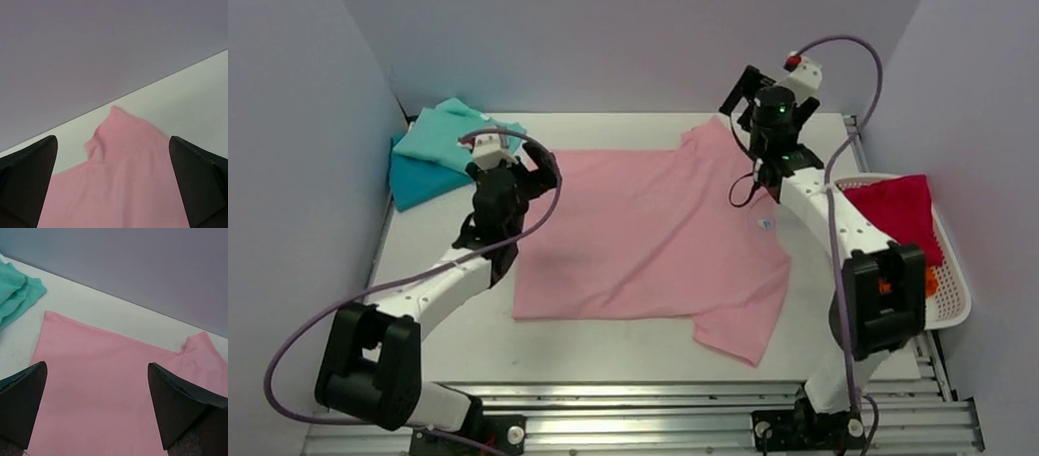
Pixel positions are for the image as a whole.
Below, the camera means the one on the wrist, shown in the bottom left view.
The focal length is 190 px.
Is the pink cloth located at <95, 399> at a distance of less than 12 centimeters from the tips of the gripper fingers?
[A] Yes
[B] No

B

